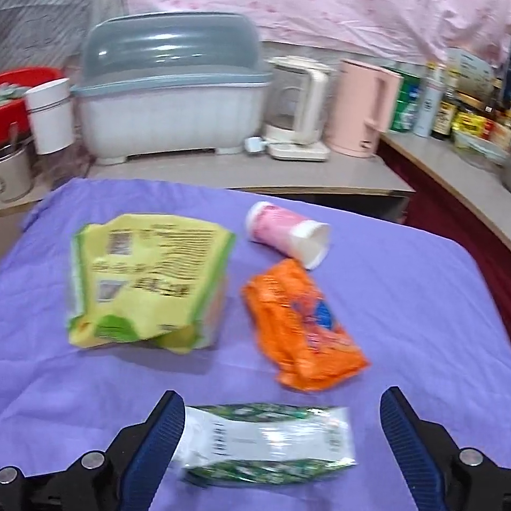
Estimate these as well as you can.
> Scanning the photo bottom row first and moving up, which gets encountered later, the pink paper cup or the pink kettle?
The pink kettle
> To slide the pink kettle to the nearest side edge of the photo, which way should it move, right or left?
Right
> In a smallest-to-largest lineup, would putting the pink kettle after the pink paper cup be a mistake?
No
> With only a small cloth at hand, which would be harder to cover completely, the pink paper cup or the pink kettle?
The pink kettle
> If a radar at the camera scanned the scene, which of the pink paper cup or the pink kettle would give the shorter echo delay?
The pink paper cup
